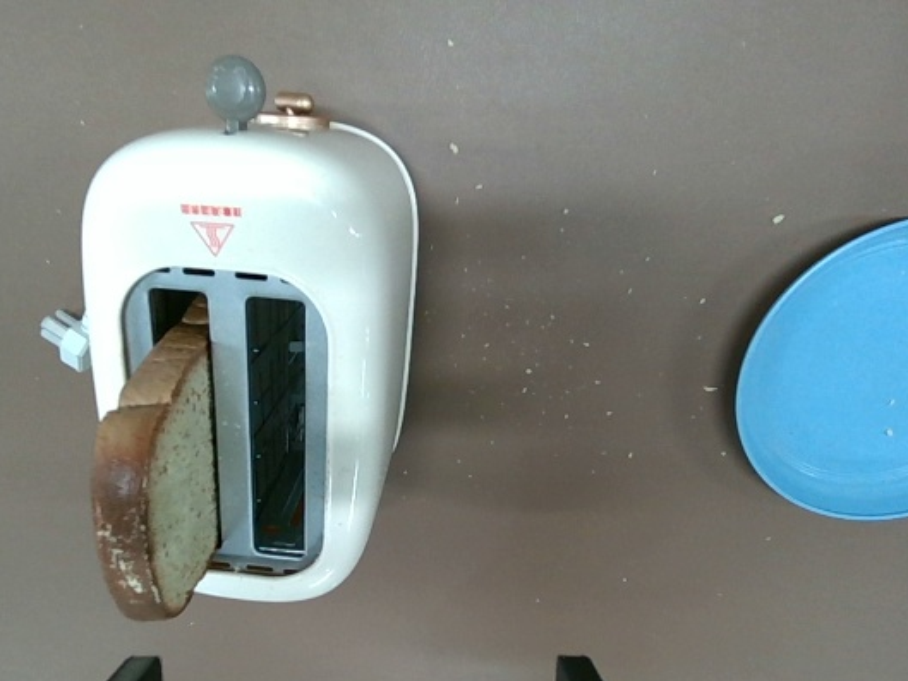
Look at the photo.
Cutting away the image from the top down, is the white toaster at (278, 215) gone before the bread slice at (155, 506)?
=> yes
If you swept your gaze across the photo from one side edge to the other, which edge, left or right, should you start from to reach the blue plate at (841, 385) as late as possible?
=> left
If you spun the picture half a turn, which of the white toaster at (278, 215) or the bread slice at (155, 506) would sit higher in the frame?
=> the bread slice
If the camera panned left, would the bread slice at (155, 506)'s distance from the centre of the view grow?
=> no
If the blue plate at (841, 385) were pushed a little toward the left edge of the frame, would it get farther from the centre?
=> no
